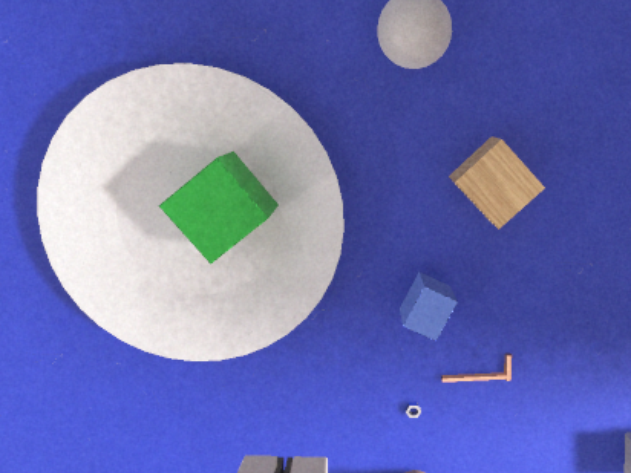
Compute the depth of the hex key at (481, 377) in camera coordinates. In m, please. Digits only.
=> 0.379
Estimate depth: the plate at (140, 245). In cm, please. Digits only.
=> 37.5
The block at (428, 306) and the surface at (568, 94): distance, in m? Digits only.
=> 0.161
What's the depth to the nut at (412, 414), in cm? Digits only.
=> 39.2
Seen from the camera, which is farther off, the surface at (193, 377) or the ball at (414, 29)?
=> surface at (193, 377)
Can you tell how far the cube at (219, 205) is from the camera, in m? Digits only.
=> 0.320
